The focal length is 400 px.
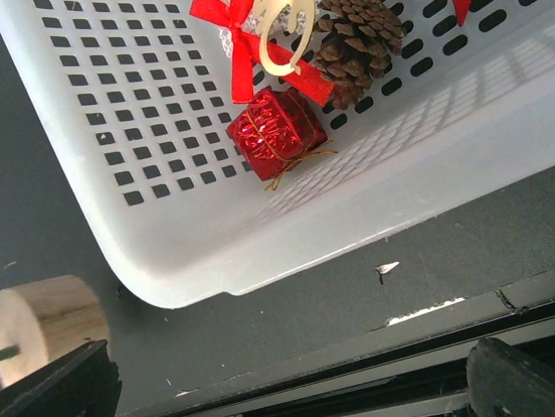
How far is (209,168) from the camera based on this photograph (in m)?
0.209

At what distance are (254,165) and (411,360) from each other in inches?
5.52

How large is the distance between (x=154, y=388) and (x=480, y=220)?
32.2 centimetres

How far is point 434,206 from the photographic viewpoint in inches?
3.63

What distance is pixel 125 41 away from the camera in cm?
20.9

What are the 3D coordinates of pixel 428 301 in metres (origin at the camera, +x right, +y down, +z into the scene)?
(0.080, 0.049, 0.204)

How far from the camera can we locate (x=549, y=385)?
0.213 ft

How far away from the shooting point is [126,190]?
179mm

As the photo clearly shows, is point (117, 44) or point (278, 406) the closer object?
point (117, 44)

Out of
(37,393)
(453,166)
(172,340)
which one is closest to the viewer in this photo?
(37,393)

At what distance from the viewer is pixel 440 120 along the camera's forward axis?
0.111 metres

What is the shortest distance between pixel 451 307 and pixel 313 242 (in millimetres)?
125

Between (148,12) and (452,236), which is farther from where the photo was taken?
(148,12)

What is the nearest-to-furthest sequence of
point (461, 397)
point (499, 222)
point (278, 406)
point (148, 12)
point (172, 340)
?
point (499, 222) < point (461, 397) < point (148, 12) < point (278, 406) < point (172, 340)

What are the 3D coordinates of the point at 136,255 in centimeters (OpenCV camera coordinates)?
(-6.0, 2.0, 16.6)

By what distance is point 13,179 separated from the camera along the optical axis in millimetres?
438

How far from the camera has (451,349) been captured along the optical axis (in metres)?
0.208

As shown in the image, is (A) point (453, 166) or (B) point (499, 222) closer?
(A) point (453, 166)

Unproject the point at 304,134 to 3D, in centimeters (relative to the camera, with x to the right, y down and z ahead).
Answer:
(1.3, -3.5, 19.0)

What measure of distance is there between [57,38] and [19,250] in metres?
0.366

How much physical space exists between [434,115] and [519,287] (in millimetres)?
107

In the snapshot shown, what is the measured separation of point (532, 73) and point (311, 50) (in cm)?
12.4

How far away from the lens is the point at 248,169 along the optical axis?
223mm
